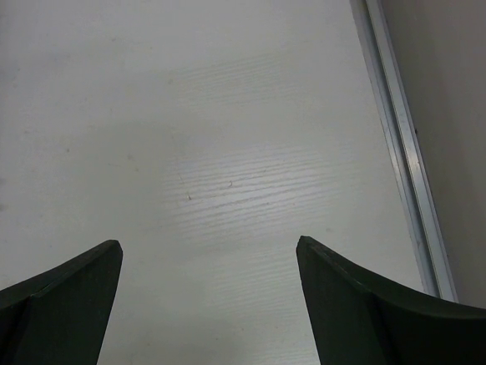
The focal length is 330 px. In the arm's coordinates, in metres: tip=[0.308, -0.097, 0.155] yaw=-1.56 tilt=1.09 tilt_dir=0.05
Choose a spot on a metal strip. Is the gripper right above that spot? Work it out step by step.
Metal strip: at (412, 183)
Spot straight below the gripper: (227, 259)
Gap right in the picture ≈ 0.169 m
Gap up in the picture ≈ 0.066 m
Picture right, in the arm's axes = (cos(yaw), sin(yaw)) = (cos(-1.56), sin(-1.56)) = (0.011, -1.000)
Picture up, in the arm's axes = (-sin(yaw), cos(yaw)) = (1.000, 0.011)
Move = gap right × picture right + gap up × picture up = 0.169 × (0.011, -1.000) + 0.066 × (1.000, 0.011) = (0.068, -0.168) m
Target = tip + move = (0.308, -0.097) + (0.068, -0.168) = (0.376, -0.265) m
Length of the move = √(0.068² + (-0.168)²) = 0.181 m
Lined up (within 0.02 m)? 0.181 ≥ 0.02, so no
